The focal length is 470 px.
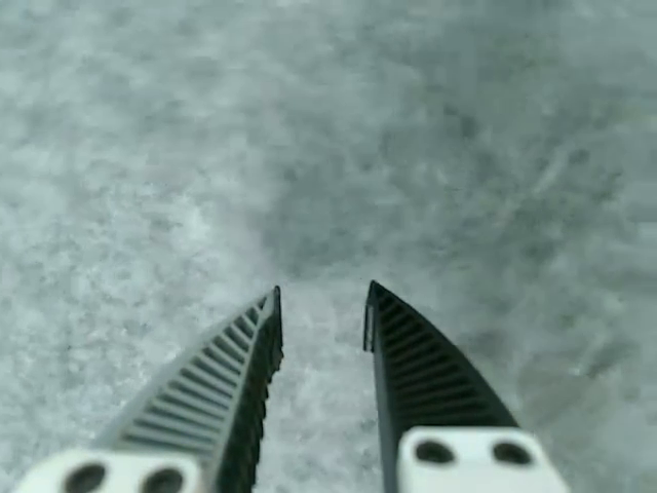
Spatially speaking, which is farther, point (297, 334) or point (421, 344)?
point (297, 334)

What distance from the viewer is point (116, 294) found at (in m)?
0.125

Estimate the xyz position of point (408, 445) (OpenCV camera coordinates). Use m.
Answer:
(0.014, 0.031, 0.072)

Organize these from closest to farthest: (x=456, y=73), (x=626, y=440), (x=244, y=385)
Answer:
(x=244, y=385), (x=456, y=73), (x=626, y=440)

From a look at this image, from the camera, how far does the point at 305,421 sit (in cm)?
14.1

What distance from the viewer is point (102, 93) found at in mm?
108

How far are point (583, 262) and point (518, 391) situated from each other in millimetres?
43

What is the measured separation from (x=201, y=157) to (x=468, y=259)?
0.244ft

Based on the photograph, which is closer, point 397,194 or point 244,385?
point 244,385

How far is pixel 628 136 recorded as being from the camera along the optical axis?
119mm

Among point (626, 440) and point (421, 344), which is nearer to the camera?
point (421, 344)

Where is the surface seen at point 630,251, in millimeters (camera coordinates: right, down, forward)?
(85, 3, 127)

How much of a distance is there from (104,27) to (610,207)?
0.433 ft

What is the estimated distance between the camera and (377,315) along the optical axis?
0.111m

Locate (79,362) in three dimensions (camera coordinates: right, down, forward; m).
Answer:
(-0.067, 0.034, 0.131)

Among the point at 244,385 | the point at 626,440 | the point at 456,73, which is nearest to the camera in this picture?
the point at 244,385

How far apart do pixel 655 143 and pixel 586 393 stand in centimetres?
7.3

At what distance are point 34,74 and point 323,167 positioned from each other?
0.228 ft

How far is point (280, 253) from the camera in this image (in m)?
0.124

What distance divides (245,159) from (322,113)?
0.072 feet

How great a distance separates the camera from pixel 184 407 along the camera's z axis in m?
0.085

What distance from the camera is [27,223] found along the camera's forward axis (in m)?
0.117

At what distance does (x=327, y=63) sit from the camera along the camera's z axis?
0.360 ft
